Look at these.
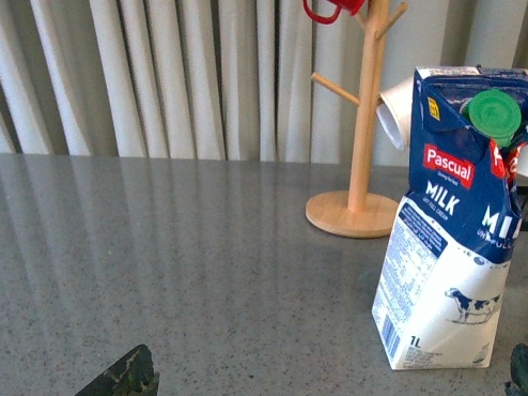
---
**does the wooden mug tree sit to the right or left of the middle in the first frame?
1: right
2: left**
1: right

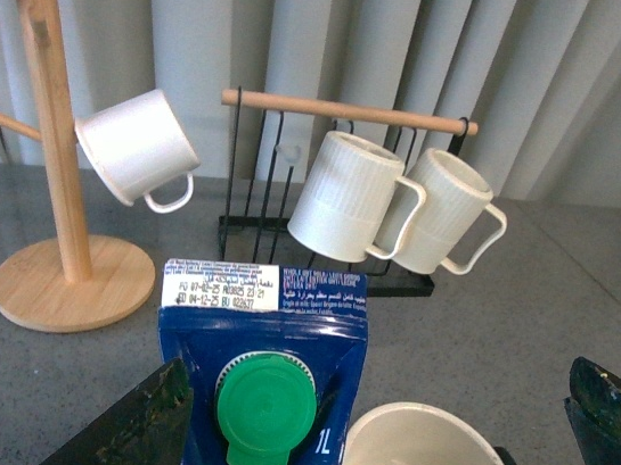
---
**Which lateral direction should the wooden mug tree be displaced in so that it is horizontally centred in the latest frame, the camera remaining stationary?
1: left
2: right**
2: right

